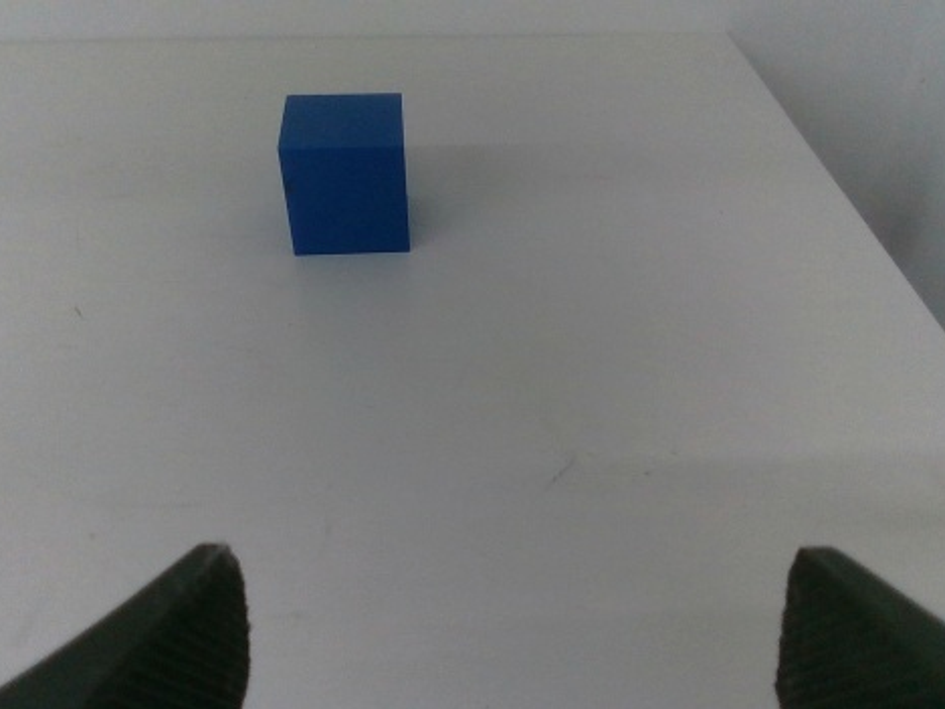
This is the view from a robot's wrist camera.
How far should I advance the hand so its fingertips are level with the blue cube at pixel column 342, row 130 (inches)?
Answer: Around 11.3 in
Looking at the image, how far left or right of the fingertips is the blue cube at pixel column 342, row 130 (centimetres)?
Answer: 6.0 cm left
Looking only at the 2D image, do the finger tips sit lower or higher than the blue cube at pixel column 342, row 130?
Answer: Lower
